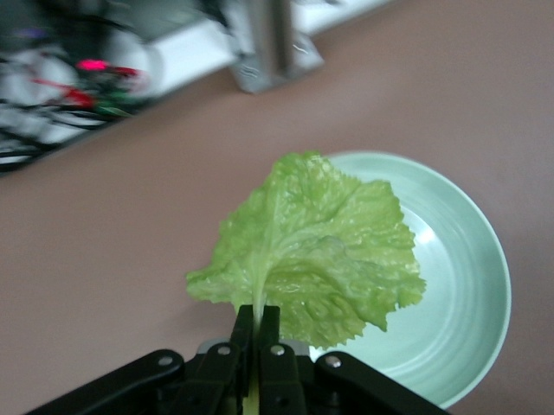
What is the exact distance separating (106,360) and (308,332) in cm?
19.8

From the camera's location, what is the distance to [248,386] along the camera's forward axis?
12.5cm

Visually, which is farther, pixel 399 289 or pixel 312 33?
pixel 312 33

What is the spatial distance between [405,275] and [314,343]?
6.0cm

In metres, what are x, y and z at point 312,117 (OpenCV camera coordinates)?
(0.032, -0.092, 0.326)

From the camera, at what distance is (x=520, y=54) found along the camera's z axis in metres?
0.328

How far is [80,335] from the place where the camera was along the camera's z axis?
0.284 meters

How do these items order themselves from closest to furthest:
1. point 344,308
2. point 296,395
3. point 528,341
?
1. point 296,395
2. point 344,308
3. point 528,341

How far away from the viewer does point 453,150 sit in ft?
1.001

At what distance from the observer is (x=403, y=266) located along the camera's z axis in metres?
0.178

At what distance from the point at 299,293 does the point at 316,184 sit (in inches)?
2.42

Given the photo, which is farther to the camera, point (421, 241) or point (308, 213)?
point (421, 241)

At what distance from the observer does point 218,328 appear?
0.910 feet

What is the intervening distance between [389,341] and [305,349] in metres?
0.152

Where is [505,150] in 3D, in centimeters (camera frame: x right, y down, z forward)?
(20.5, -5.6, 30.1)

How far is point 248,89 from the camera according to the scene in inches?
13.29

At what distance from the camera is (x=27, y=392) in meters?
0.275

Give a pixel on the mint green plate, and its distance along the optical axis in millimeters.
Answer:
(467, 302), 260 millimeters
